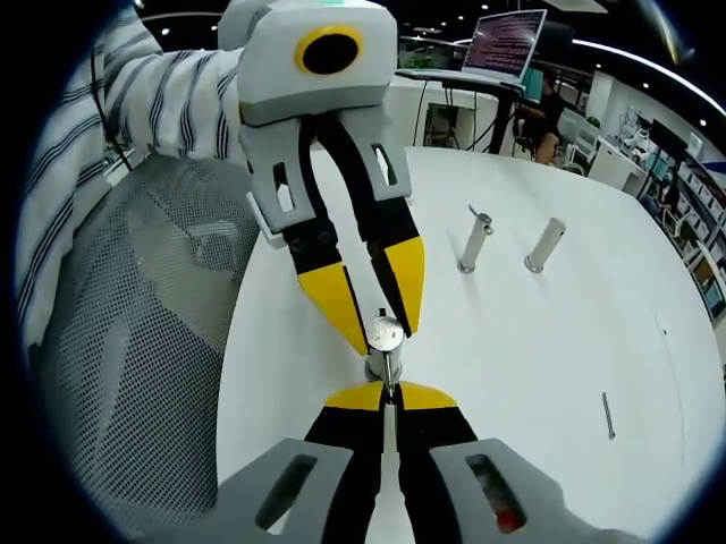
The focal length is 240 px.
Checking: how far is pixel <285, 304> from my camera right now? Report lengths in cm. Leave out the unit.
20.5

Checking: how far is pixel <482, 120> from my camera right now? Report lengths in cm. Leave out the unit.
147.5

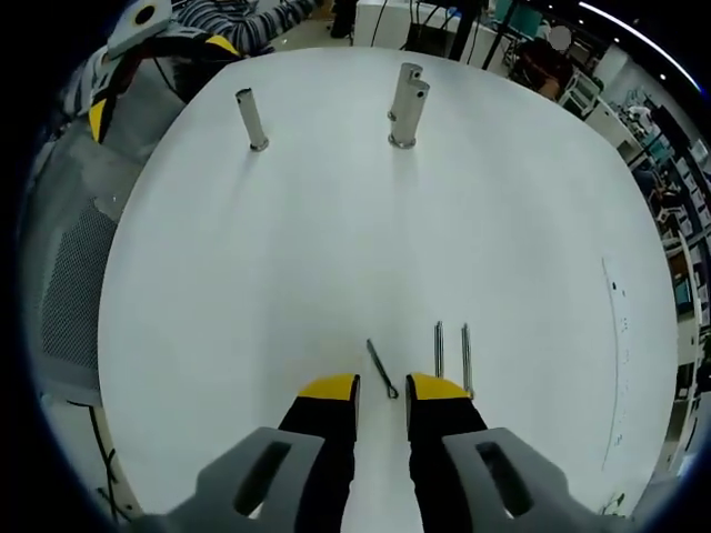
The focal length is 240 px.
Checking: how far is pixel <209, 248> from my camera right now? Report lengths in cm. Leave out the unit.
14.3

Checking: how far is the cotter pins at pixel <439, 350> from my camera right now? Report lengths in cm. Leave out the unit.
13.6

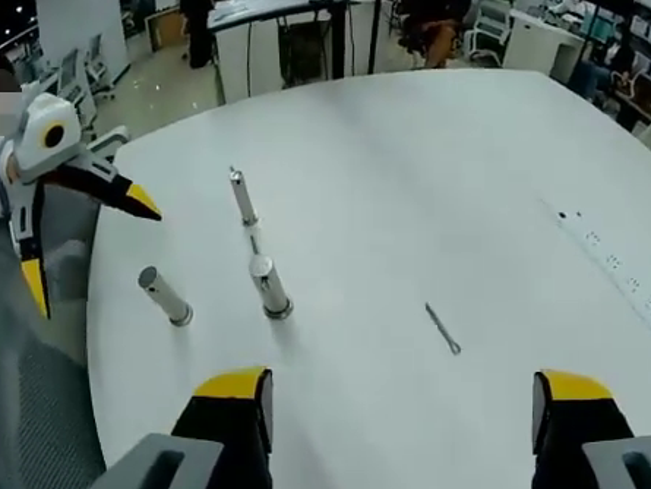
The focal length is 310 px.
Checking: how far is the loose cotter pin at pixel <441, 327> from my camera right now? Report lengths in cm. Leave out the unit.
24.6

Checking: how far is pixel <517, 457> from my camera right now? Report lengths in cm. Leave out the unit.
16.4

